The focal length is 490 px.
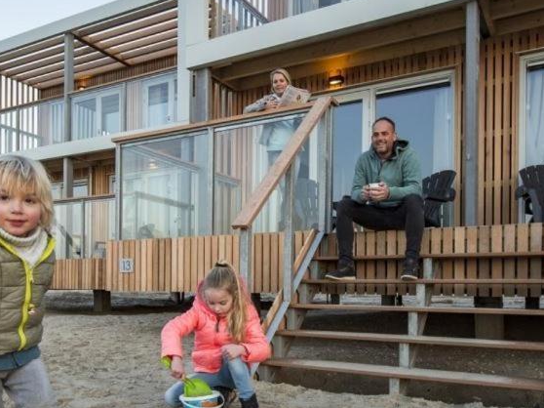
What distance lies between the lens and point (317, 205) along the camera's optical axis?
15.1 ft

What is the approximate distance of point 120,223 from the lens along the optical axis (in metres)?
6.50

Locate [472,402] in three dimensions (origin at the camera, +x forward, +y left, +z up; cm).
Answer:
(290, -125, -123)

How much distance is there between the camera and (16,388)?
1.85 m

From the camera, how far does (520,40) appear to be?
21.4 feet

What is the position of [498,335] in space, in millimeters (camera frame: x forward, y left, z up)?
(4387, -2131, -1229)

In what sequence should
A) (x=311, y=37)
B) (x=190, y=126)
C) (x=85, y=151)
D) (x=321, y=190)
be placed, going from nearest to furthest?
1. (x=321, y=190)
2. (x=190, y=126)
3. (x=311, y=37)
4. (x=85, y=151)

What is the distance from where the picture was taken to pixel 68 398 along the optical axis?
3.23 meters

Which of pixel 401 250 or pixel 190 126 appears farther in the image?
pixel 190 126

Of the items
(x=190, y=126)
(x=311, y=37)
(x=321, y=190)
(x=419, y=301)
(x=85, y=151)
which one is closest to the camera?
(x=419, y=301)

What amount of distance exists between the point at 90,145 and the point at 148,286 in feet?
24.1

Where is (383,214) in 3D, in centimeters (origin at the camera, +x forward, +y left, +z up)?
(406, -95, -9)

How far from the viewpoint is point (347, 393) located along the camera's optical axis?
3.19 m

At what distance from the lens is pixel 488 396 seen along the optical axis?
10.2ft

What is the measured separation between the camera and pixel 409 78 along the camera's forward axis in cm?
731

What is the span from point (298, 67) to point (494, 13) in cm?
312

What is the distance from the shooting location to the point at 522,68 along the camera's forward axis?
6.47 metres

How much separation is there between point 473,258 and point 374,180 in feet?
3.60

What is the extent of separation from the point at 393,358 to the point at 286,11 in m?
5.77

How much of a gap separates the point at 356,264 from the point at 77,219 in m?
5.73

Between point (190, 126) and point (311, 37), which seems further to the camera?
point (311, 37)

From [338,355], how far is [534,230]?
6.81 feet

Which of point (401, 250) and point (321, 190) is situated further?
point (321, 190)
